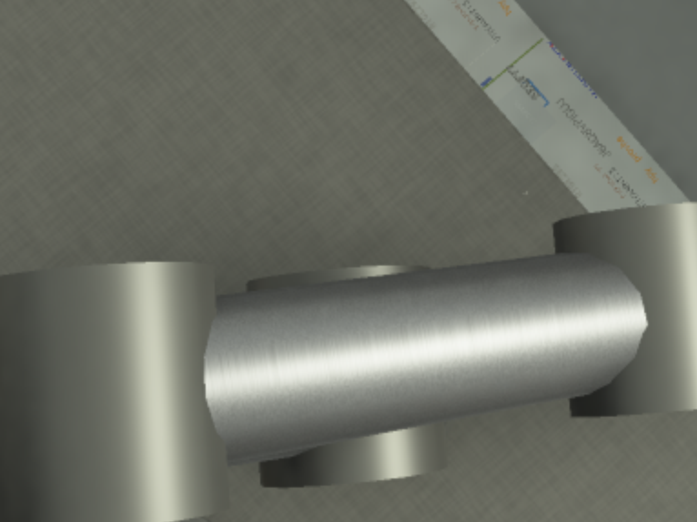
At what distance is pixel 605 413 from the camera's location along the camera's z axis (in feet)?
2.01

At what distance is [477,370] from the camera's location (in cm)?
56.9

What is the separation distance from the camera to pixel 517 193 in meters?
0.82

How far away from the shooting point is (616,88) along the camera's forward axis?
61.83 inches

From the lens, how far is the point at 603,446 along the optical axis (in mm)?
806
